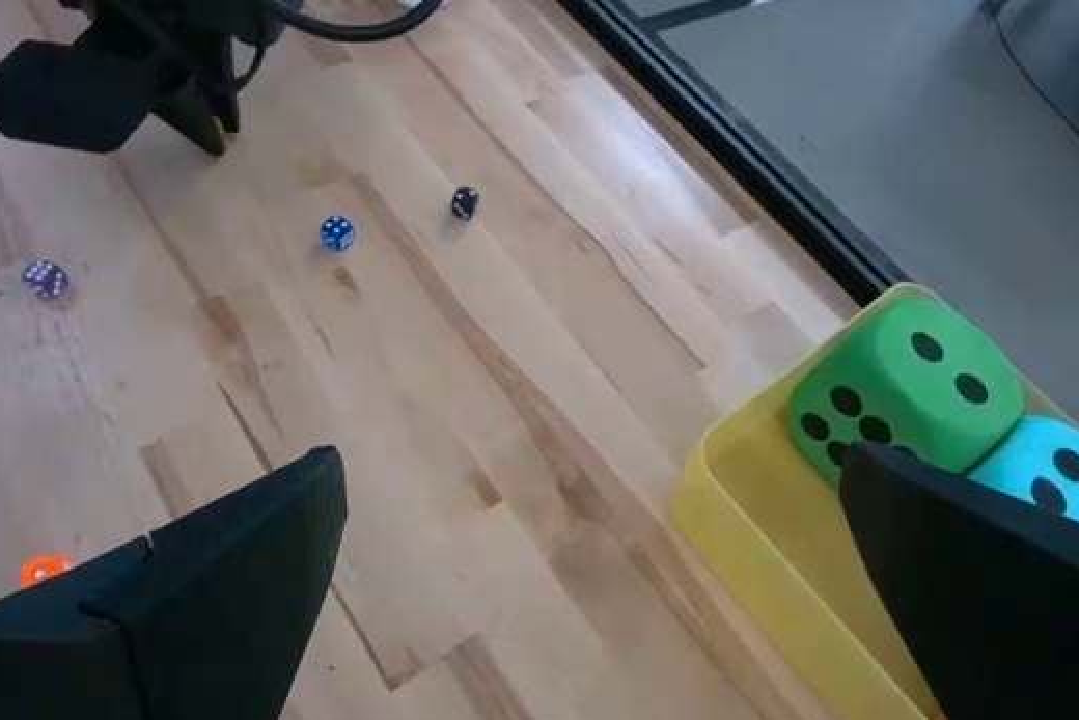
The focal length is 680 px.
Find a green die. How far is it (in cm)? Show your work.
Pixel: (914, 386)
Edge pixels: (825, 474), (984, 335)
Span in pixels = √((984 − 825)² + (474 − 335)²) = 211 px
Physical span ≈ 10.3 cm
Depth = focal length × physical span / span in pixels = 680 × 10.3 / 211 = 33.2 cm
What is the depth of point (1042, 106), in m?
2.27
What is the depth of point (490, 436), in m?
0.35
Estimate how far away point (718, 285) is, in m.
0.43
